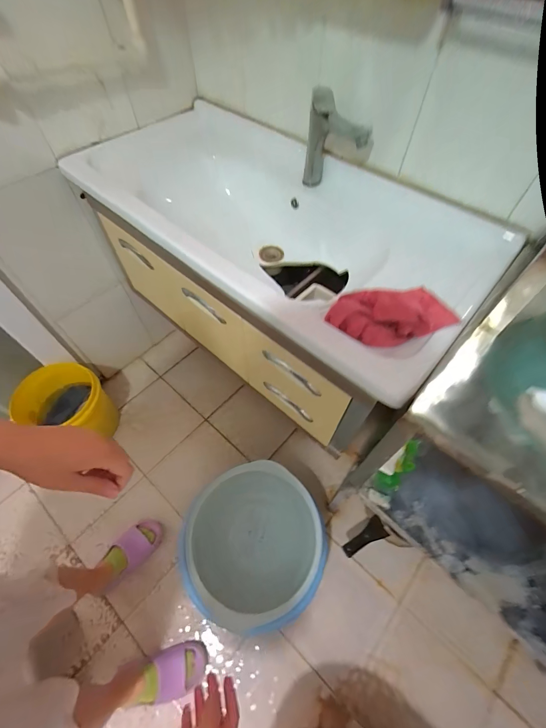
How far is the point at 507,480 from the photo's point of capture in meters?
0.38

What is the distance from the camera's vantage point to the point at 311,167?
800mm

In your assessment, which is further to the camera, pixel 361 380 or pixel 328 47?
pixel 328 47

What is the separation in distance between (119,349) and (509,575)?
1.46m

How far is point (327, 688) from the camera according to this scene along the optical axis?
0.83 m

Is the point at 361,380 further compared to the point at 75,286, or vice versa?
the point at 75,286

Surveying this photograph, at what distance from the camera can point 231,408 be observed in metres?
1.25

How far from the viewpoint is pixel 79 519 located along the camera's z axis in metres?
1.04

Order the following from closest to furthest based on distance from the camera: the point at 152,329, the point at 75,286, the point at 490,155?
the point at 490,155
the point at 75,286
the point at 152,329

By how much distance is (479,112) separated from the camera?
592 mm

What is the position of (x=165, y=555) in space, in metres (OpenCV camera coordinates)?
(-0.334, 0.596, 0.972)

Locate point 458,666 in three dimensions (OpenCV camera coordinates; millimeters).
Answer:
(502, 821, 847)

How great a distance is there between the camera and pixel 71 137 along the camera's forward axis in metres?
0.76

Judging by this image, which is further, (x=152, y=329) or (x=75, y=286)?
(x=152, y=329)

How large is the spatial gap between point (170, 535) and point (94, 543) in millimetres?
243

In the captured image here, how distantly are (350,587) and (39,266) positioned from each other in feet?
4.73

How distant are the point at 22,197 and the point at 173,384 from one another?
2.474 feet

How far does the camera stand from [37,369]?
1.08 metres

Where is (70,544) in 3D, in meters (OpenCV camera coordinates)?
(-0.646, 0.576, 0.998)

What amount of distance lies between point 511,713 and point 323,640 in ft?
1.60

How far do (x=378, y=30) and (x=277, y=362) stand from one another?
2.659 feet

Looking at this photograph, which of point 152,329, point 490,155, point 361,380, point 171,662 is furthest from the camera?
point 152,329

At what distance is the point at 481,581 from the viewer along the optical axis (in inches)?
25.78
